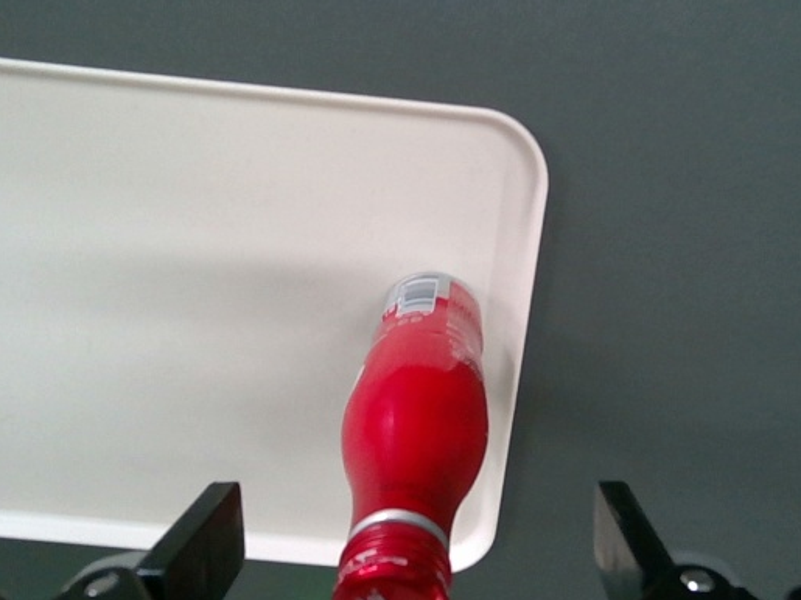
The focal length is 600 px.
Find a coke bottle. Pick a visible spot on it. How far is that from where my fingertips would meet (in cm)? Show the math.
Where the fingertips would meet: at (412, 492), depth ≈ 15.5 cm
Coke bottle: at (417, 411), depth ≈ 17.8 cm
Forward = object depth - fingertip depth = 17.8 - 15.5 = 2.3 cm
Right of the fingertips ≈ 0.0 cm
Down from the fingertips ≈ -1.6 cm
Total distance = √(forward² + right² + down²) = √(2.3² + 0.0² + (-1.6)²) = 2.8 cm
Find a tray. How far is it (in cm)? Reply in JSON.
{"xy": [174, 251], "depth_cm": 29.4}
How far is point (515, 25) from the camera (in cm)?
26.6
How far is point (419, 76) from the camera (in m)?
0.272
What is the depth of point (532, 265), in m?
0.297
